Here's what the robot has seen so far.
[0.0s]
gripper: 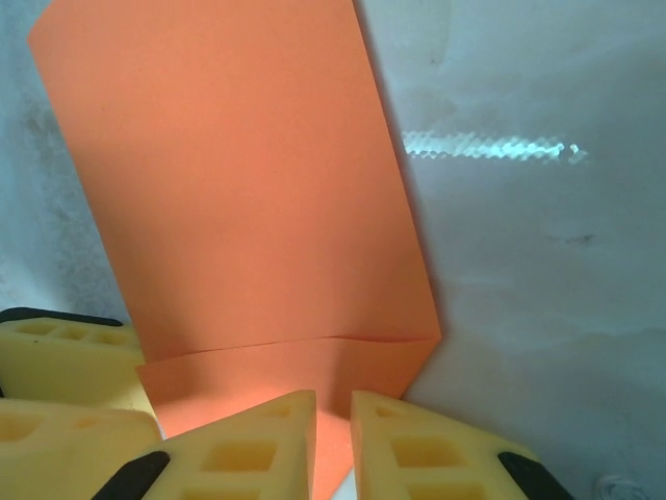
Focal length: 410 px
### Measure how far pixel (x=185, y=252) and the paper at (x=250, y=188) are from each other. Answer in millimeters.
It comes to 30 mm.

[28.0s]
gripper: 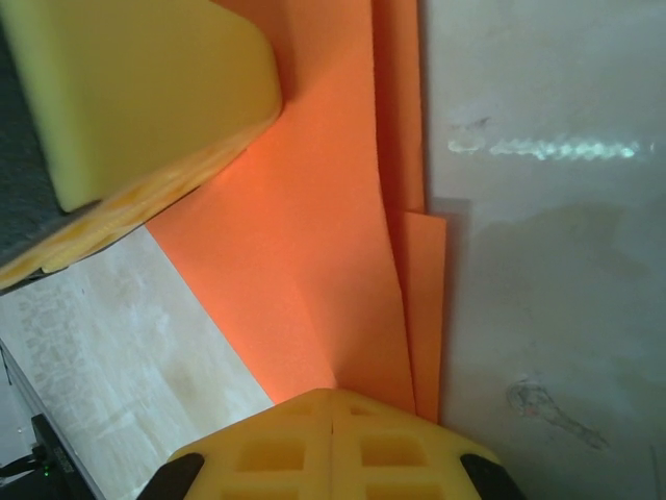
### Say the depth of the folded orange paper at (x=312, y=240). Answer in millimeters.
Around 84 mm.

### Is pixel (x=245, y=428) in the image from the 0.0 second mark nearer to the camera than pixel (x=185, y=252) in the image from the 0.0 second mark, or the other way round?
Pretty sure it's pixel (x=245, y=428) in the image from the 0.0 second mark.

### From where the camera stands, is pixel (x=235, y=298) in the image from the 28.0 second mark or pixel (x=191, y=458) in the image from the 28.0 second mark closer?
I'd say pixel (x=191, y=458) in the image from the 28.0 second mark.

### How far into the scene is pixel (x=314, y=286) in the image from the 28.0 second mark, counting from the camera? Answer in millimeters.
It's 87 mm away.

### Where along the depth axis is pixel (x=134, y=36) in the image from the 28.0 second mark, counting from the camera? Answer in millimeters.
Close to 45 mm.

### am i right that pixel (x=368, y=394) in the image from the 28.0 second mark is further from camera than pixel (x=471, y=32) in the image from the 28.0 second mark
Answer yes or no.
Yes

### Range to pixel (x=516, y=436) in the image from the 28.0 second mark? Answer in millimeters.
The camera is 66 mm from pixel (x=516, y=436) in the image from the 28.0 second mark.

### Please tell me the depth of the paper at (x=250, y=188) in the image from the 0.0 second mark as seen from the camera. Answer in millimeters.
Its depth is about 91 mm.

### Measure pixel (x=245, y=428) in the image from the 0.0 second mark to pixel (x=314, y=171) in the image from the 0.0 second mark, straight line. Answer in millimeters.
Close to 49 mm.

